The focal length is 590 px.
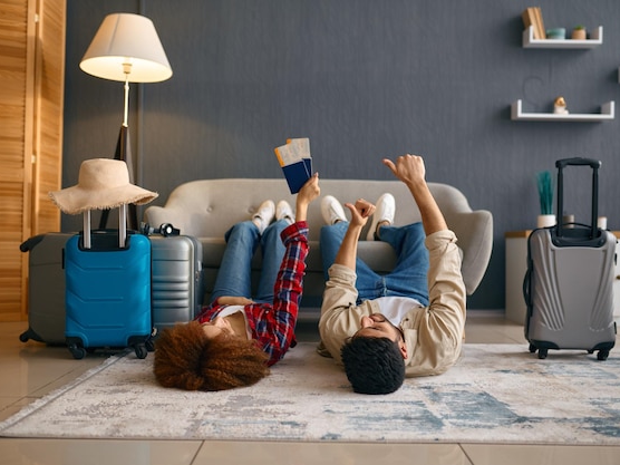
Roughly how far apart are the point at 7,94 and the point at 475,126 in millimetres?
3090

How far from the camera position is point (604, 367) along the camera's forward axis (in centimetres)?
229

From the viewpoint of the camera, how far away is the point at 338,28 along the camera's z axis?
4.20 m

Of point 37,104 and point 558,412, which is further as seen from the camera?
point 37,104

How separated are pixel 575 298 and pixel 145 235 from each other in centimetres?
186

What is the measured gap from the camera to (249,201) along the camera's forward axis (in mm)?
3946

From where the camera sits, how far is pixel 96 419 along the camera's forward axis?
1.54 metres

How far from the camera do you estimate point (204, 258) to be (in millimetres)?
3133

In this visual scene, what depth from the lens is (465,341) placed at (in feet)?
9.81

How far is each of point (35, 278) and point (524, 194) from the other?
3.18 m

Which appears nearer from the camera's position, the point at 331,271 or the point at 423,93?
the point at 331,271

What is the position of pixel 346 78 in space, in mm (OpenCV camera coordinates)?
(259, -1098, 4194)

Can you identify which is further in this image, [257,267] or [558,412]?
[257,267]

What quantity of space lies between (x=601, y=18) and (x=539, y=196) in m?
1.37

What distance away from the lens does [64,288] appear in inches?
103

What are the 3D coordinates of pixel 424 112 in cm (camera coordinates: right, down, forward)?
(82, -86, 419)

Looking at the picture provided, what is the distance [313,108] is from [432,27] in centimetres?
103

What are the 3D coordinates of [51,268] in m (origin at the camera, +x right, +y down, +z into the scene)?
(-1.14, 0.16, 2.63)

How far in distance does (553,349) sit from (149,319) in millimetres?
1750

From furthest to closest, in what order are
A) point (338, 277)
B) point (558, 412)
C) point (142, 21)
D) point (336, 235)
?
point (142, 21) → point (336, 235) → point (338, 277) → point (558, 412)

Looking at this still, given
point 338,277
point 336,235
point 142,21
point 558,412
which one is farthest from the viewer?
point 142,21

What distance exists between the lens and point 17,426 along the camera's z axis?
4.83 feet

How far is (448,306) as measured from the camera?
2025 mm
